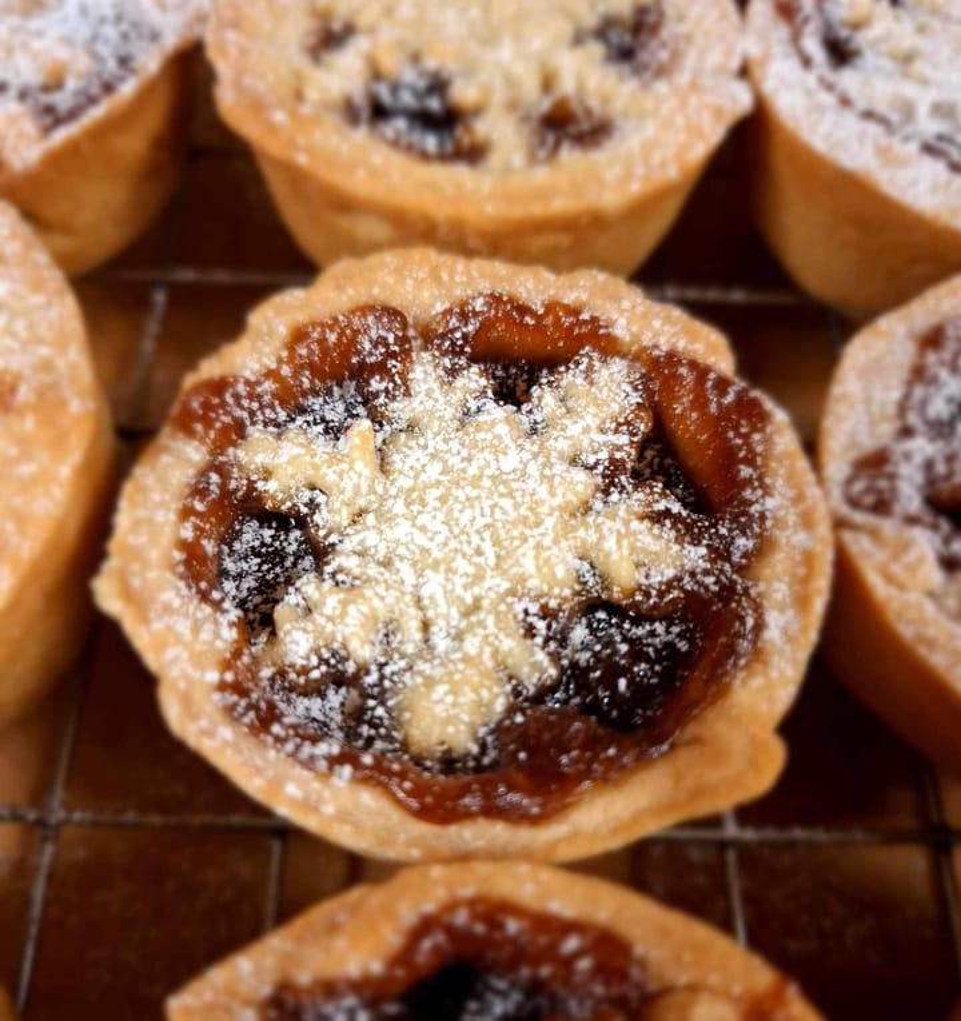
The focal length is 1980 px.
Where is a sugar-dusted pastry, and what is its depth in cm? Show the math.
Pixel: (477, 559)
Edges: (119, 522), (824, 597)
Size in the image = sqrt((824 - 119)^2 + (597 - 522)^2) = 709 px
True size ≈ 7.0 cm
Distance from the camera = focal length * true size / size in the image = 1980 * 7.0 / 709 = 19.5 cm
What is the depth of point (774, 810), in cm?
22.9
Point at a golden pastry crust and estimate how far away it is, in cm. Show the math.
Pixel: (369, 810)
Edges: (118, 527), (806, 655)
Size in the image = sqrt((806 - 118)^2 + (655 - 527)^2) = 700 px
True size ≈ 6.7 cm
Distance from the camera = focal length * true size / size in the image = 1980 * 6.7 / 700 = 19.0 cm
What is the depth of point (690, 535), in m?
0.196
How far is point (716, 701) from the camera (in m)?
0.187
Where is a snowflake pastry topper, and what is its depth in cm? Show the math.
Pixel: (463, 533)
Edges: (267, 653), (652, 421)
Size in the image = sqrt((652 - 267)^2 + (653 - 421)^2) = 449 px
True size ≈ 4.4 cm
Distance from the camera = focal length * true size / size in the image = 1980 * 4.4 / 449 = 19.4 cm
